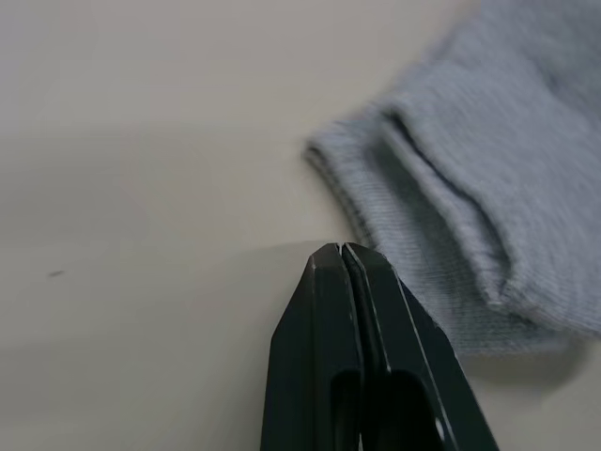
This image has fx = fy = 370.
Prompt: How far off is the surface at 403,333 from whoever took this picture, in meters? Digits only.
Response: 0.063

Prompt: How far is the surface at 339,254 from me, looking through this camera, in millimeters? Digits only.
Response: 82

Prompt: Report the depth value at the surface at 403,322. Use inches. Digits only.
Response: 2.6

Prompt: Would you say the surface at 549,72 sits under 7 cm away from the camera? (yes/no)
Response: no

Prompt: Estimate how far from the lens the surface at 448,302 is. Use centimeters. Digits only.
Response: 9.0

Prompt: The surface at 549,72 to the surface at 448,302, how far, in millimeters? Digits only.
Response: 103

